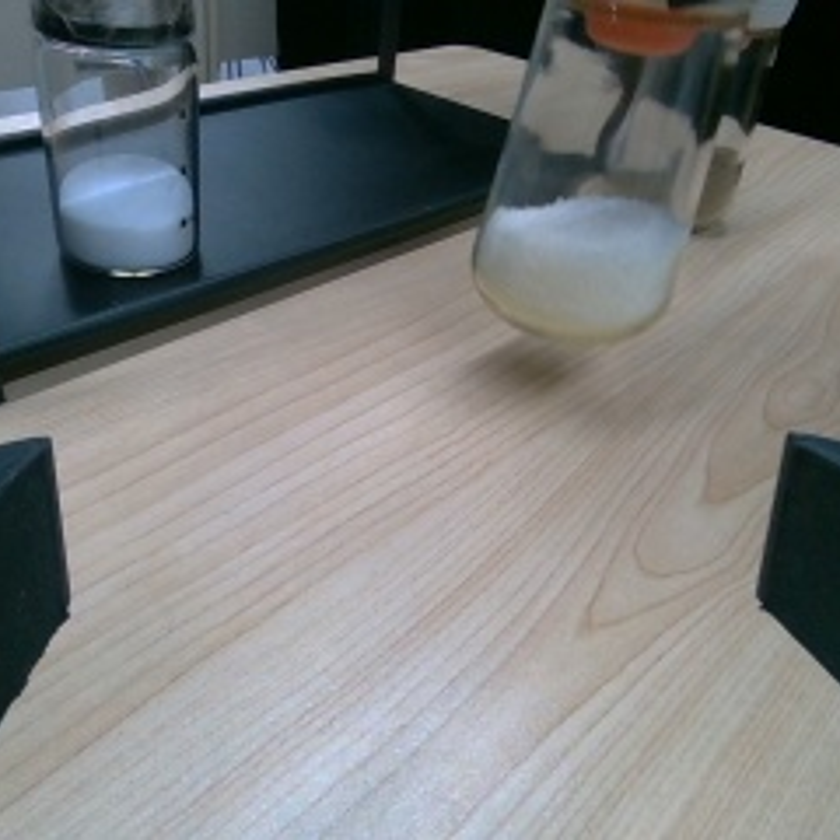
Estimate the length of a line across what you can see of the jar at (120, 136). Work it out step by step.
Physical size ≈ 5.8 cm
Edge pixels: (46, 140), (197, 132)
Size in the image = √((197 - 46)² + (140 - 132)²) = 151 px
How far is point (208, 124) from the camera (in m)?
0.460
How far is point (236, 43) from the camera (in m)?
1.702
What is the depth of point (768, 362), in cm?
31.5
